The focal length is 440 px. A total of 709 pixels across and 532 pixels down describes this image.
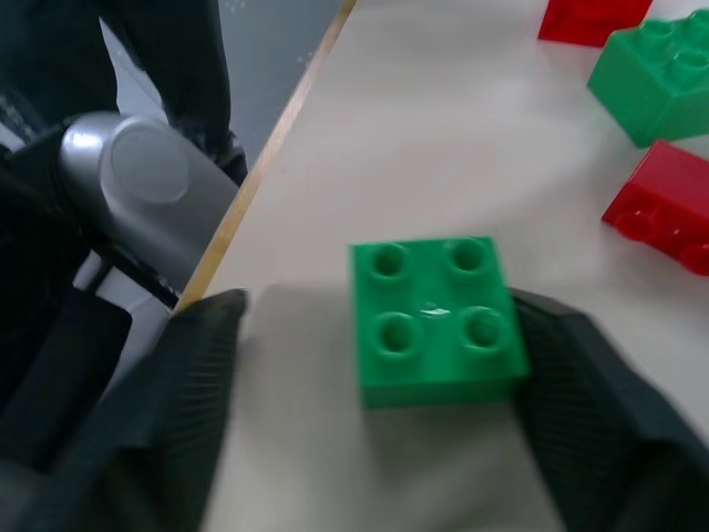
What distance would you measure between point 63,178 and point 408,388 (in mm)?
259

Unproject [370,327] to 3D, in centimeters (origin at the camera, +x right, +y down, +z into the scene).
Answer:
(0.4, 1.1, 8.0)

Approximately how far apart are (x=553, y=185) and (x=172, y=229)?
246 mm

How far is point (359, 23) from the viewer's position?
17.1 cm

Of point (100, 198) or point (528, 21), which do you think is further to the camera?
point (100, 198)

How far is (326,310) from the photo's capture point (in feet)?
0.345

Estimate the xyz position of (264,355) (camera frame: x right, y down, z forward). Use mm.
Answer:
(-19, 21, 100)

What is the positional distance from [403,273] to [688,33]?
11.6 centimetres

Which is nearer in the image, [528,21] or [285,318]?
[285,318]

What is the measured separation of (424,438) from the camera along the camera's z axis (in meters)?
0.087

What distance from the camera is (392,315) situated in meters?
0.078

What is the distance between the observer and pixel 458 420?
88 mm

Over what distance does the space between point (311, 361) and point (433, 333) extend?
0.032m

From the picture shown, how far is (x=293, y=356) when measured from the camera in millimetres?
99

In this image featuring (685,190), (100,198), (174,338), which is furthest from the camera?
(100,198)

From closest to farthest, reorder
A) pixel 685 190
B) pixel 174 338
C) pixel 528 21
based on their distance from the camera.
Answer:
pixel 174 338 → pixel 685 190 → pixel 528 21

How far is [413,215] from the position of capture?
12.0 centimetres

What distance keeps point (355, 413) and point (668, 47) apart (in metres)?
0.134

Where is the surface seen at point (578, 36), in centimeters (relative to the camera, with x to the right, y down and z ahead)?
(8.3, -8.3, 15.6)

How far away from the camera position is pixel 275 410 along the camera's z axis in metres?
0.092

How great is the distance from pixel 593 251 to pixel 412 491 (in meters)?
0.074

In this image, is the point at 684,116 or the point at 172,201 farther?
the point at 172,201

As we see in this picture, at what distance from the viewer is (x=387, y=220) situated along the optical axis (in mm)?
120
